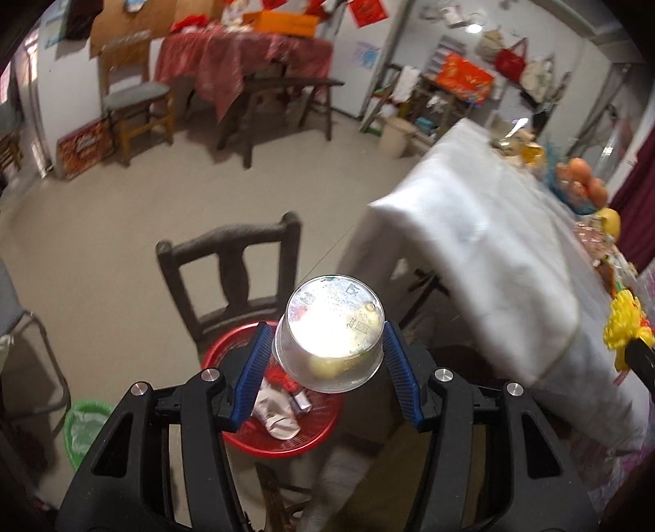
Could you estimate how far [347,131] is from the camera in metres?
1.99

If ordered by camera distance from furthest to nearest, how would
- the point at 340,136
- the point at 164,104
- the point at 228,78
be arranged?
the point at 340,136 > the point at 164,104 > the point at 228,78

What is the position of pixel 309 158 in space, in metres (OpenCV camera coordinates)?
(-0.121, -0.677, 1.532)

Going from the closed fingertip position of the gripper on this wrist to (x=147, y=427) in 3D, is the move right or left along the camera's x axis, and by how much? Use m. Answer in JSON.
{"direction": "left", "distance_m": 0.050}

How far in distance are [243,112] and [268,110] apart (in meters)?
0.74

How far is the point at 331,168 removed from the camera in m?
1.51

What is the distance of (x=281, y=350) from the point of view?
11.0cm

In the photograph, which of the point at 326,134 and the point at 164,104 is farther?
the point at 326,134

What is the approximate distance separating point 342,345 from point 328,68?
6.582 ft

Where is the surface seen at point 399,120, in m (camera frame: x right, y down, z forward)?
(0.601, -1.188, 1.813)

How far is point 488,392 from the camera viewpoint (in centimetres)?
6.0

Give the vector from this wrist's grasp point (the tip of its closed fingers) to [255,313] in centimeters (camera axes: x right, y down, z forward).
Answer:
(-16.0, 7.6, 40.1)

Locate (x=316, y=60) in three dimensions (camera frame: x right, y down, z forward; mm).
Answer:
(-79, -1359, 1293)

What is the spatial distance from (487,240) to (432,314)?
566mm

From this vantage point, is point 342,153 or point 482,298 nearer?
point 482,298

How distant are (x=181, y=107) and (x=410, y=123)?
1953 millimetres

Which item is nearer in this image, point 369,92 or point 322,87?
point 322,87

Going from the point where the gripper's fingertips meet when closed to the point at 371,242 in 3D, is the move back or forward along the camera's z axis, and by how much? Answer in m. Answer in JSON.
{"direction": "forward", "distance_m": 0.078}

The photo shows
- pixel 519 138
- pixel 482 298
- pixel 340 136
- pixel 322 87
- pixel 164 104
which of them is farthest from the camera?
pixel 340 136

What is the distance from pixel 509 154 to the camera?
1.415 ft

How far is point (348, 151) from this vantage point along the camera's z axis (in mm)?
1739

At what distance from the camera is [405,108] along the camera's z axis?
1850 mm

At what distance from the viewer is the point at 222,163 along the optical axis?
129.0 centimetres

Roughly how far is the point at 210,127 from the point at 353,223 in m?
1.32

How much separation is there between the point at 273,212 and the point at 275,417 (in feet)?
3.10

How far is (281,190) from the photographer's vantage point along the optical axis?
1255 mm

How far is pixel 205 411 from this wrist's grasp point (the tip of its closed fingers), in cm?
8.4
